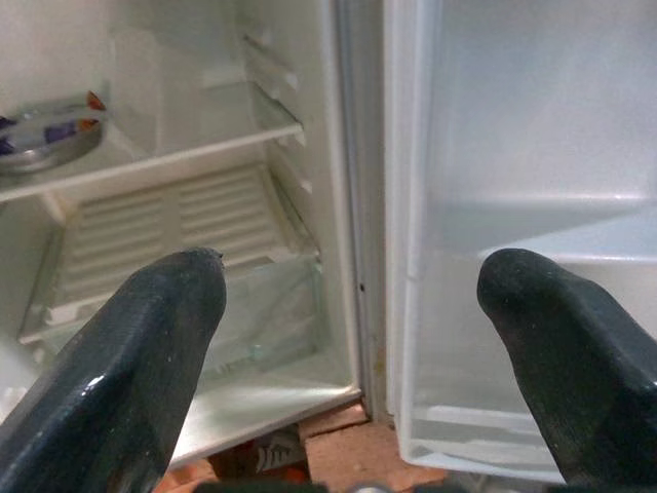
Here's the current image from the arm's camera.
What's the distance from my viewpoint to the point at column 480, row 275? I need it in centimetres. Maybe 10.3 centimetres.
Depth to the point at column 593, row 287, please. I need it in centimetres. The camera is 7.3 centimetres from the point at column 593, row 287.
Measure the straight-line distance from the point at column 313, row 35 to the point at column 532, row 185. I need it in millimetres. Roughly 216 millimetres in a straight line.
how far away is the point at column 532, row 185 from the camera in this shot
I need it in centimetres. Maybe 33.7 centimetres.
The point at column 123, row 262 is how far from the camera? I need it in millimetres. Approximately 551 millimetres.
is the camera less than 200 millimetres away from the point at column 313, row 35 No
